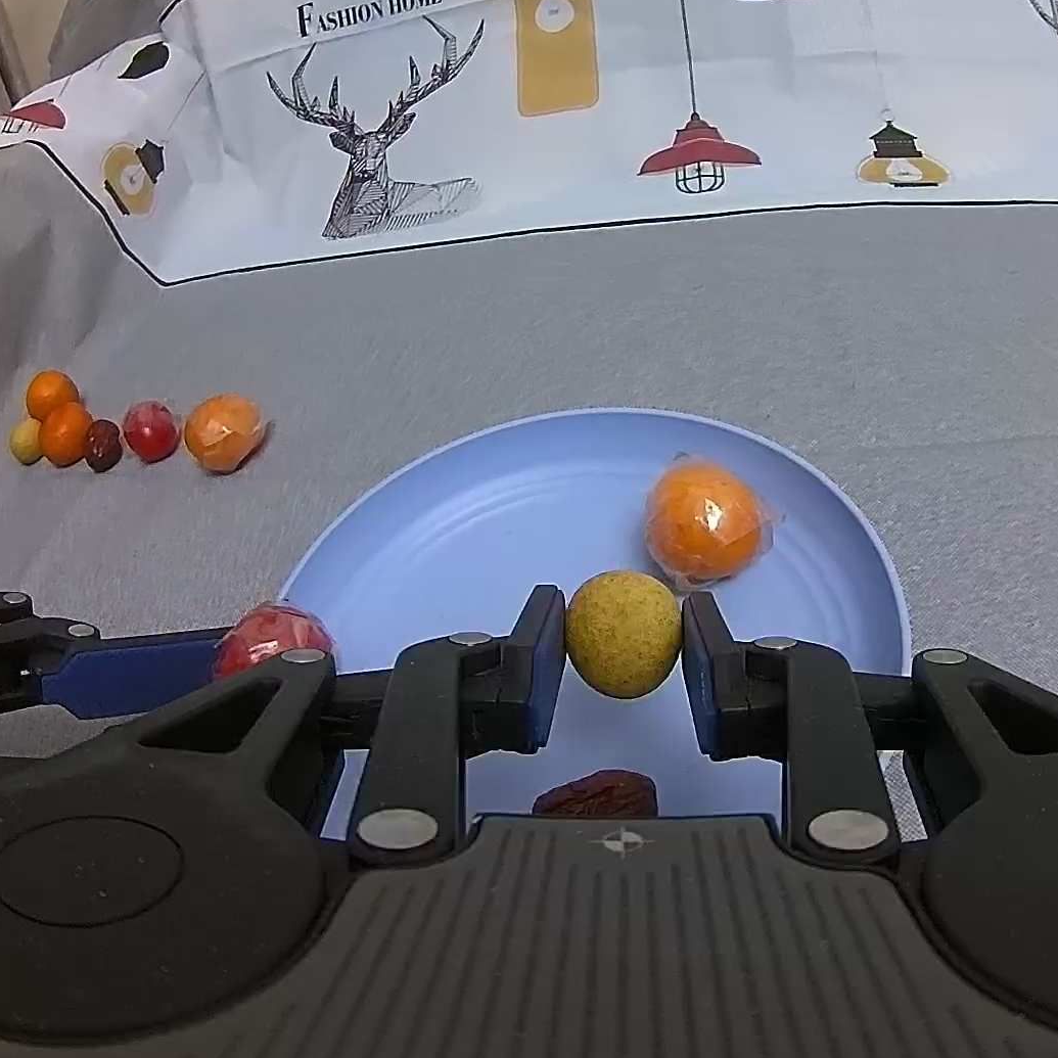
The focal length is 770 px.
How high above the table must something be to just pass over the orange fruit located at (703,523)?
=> 1.5 inches
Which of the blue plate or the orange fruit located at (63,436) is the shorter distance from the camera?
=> the blue plate
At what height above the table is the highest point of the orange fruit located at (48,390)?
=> 1.4 inches
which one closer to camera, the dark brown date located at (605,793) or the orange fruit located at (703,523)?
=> the dark brown date
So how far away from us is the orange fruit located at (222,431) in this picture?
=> 12.8 inches
